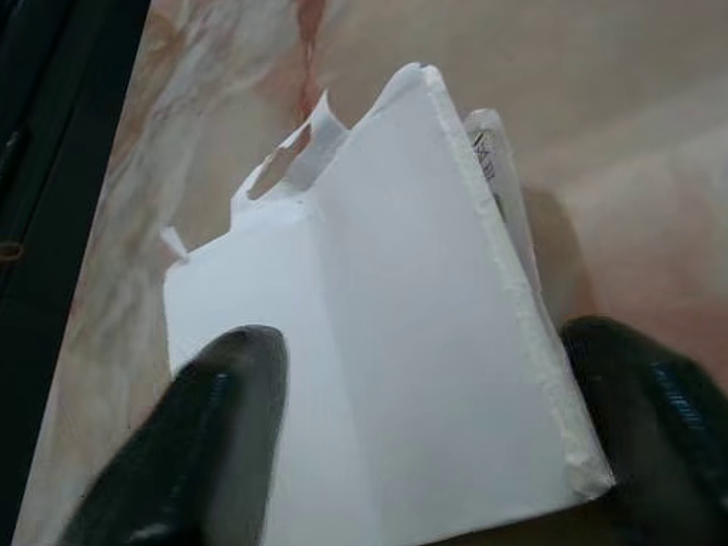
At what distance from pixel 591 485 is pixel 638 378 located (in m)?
0.017

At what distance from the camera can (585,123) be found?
13.0cm

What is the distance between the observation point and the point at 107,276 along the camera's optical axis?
10.39 inches

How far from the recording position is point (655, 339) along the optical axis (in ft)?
0.334

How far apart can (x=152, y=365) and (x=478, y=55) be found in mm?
153

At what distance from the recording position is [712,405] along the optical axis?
68 mm

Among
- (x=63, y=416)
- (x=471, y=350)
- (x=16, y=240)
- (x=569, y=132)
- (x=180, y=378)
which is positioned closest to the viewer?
(x=180, y=378)

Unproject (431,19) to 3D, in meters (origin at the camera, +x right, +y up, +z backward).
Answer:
(0.022, 0.082, -0.184)

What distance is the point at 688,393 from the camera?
7.0 cm

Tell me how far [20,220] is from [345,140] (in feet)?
2.912

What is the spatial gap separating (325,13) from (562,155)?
0.460 ft

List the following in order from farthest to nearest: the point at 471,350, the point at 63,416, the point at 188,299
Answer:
the point at 63,416, the point at 188,299, the point at 471,350

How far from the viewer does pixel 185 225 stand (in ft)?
0.776

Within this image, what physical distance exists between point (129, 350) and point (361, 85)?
0.438 ft

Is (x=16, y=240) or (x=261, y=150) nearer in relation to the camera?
(x=261, y=150)

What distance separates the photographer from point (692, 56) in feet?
0.392

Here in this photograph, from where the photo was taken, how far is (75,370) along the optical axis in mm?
249

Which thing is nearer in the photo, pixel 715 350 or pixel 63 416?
pixel 715 350

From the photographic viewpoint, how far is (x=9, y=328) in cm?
81.7

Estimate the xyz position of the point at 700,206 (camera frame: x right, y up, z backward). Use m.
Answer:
(0.064, 0.013, -0.107)

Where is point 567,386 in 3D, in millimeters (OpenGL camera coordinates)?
(31, -17, -87)

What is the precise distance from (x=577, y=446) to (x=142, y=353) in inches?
7.02

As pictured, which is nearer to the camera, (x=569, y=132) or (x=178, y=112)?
(x=569, y=132)
